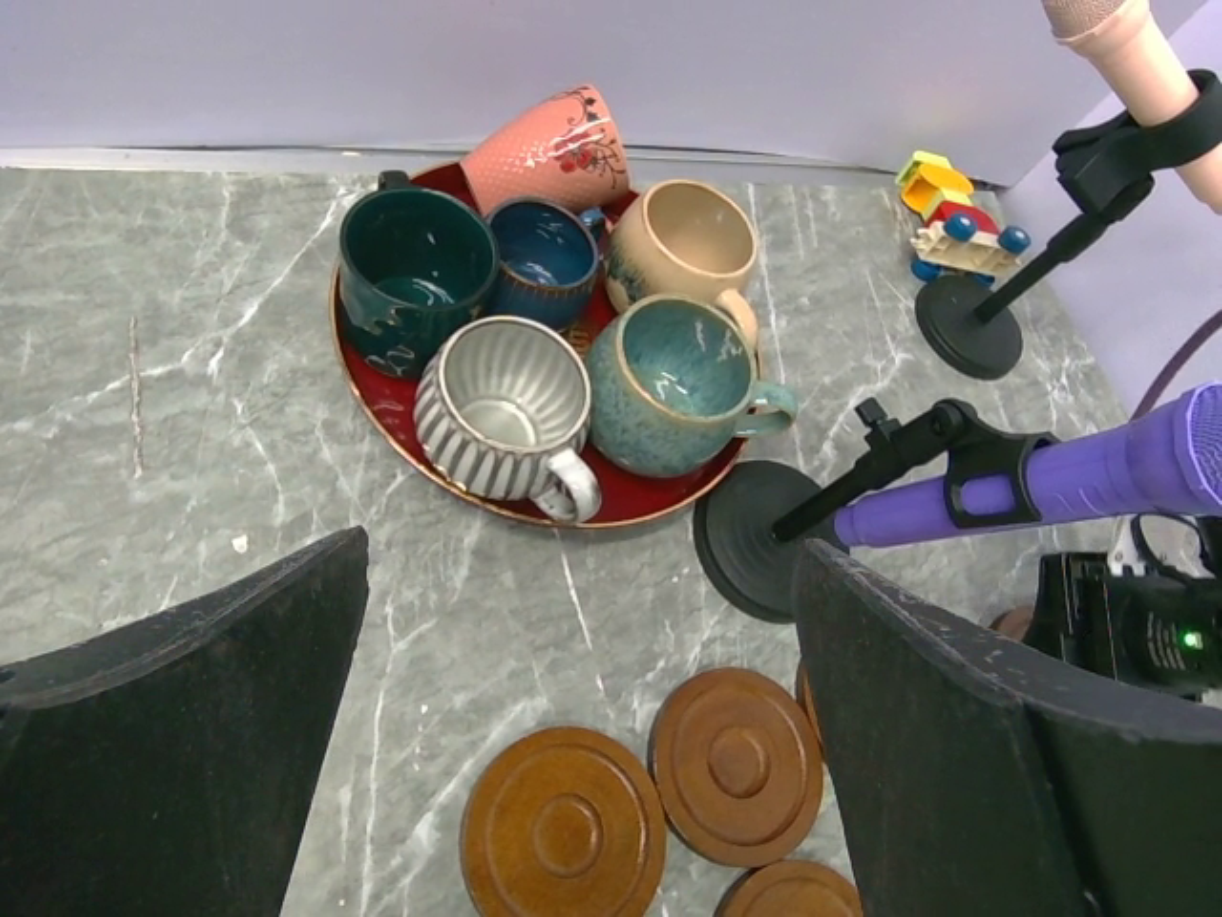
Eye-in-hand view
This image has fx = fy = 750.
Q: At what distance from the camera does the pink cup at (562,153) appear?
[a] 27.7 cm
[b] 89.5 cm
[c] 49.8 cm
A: c
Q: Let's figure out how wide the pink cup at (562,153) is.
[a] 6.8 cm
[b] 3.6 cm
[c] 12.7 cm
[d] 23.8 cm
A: a
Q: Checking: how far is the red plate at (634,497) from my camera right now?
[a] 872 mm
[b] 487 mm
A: b
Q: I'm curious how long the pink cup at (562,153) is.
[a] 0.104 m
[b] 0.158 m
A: a
